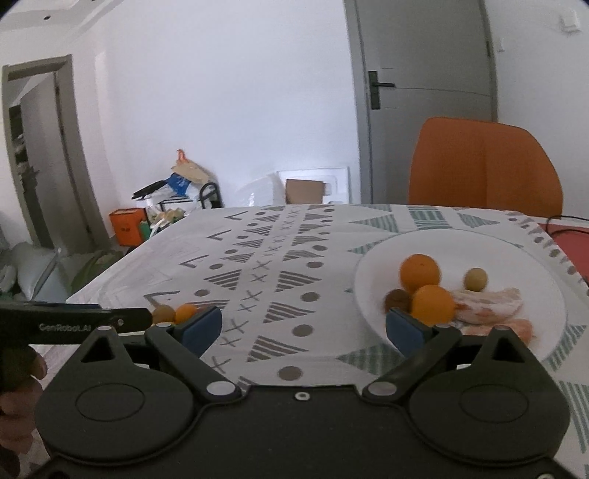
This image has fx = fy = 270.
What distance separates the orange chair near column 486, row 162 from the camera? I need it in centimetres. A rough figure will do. 61 cm
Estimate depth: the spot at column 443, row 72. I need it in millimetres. 1204 mm
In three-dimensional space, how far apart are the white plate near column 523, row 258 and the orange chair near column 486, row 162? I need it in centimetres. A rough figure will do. 53 cm
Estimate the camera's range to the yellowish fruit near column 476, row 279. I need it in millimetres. 230 mm
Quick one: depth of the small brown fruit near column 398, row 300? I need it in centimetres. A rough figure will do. 22 cm
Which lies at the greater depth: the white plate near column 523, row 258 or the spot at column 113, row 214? The spot at column 113, row 214
